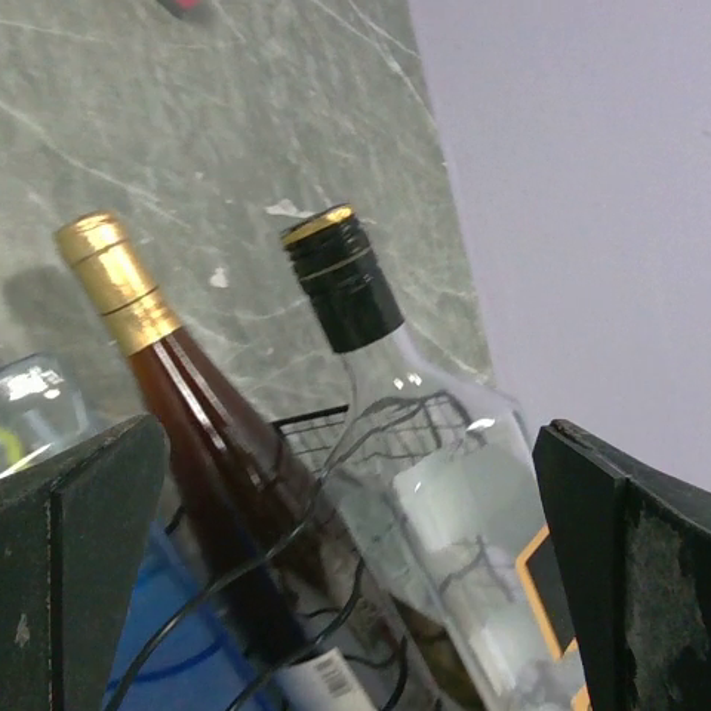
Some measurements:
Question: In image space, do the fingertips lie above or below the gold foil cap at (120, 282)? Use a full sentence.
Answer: The fingertips appear below the gold foil cap at (120, 282) in the picture.

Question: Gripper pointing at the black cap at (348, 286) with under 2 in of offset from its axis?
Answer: Yes

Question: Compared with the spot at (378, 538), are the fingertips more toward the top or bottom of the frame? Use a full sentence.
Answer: The fingertips are closer to the top edge than the spot at (378, 538).

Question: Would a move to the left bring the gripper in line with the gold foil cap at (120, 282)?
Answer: Yes

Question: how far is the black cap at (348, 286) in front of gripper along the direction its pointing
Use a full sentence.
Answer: For the fingertips to be even with the black cap at (348, 286), the arm must advance 74 mm.

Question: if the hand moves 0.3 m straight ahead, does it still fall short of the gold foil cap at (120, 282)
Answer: No

